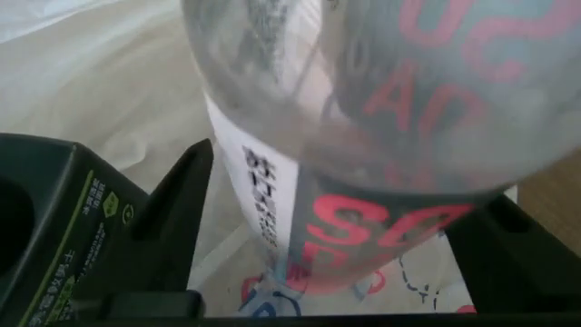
- Point column 226, row 289 closer than 0.3 metres to the lens?
- yes
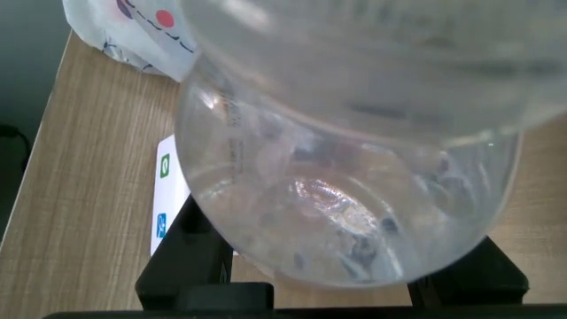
- Point column 166, row 219 closer than 0.5 metres to the lens?
- yes
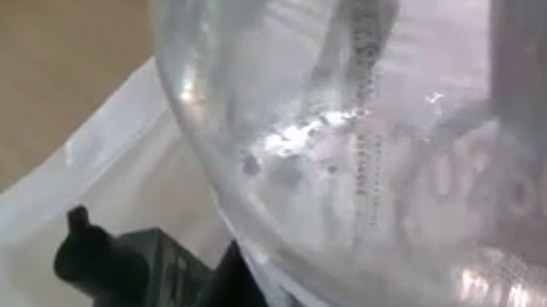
- Point column 24, row 28 closer than 2 metres to the lens?
- yes
